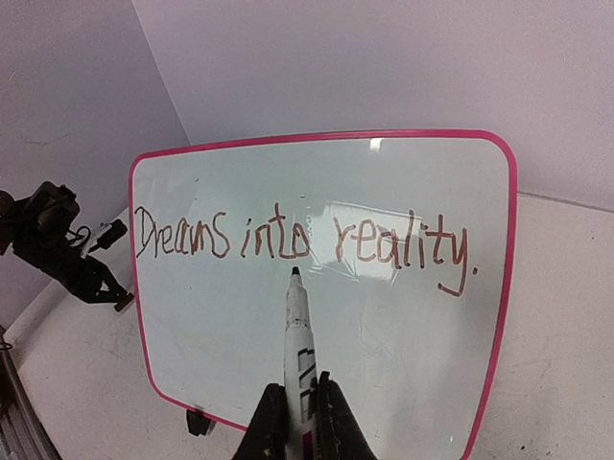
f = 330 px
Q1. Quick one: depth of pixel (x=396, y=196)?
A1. Depth: 21.8 cm.

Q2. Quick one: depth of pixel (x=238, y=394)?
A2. Depth: 29.1 cm.

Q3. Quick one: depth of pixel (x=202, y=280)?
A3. Depth: 29.0 cm.

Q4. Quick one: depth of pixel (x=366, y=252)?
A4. Depth: 23.0 cm.

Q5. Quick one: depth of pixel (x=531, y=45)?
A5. Depth: 34.9 cm.

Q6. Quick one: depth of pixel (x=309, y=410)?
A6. Depth: 8.0 cm.

